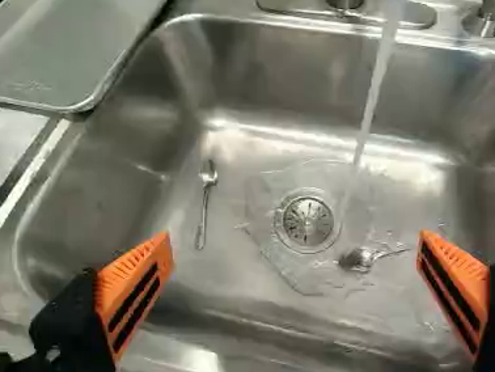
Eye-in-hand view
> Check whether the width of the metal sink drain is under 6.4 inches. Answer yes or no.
Yes
